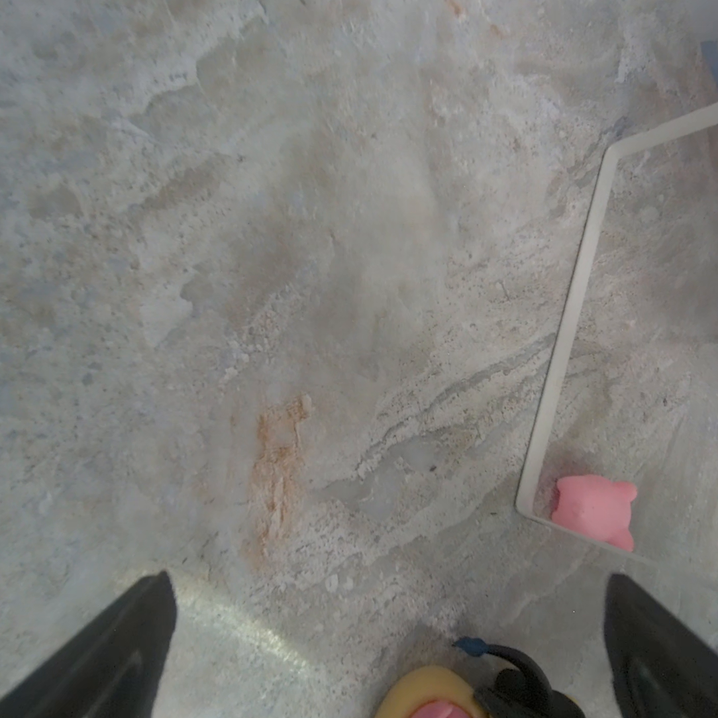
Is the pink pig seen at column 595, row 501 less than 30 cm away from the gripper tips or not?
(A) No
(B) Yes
B
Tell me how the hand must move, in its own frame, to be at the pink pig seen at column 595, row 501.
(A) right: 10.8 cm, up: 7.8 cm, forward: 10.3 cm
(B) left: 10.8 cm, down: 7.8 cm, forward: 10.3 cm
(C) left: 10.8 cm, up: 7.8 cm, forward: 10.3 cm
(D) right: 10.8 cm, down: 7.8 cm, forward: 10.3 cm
D
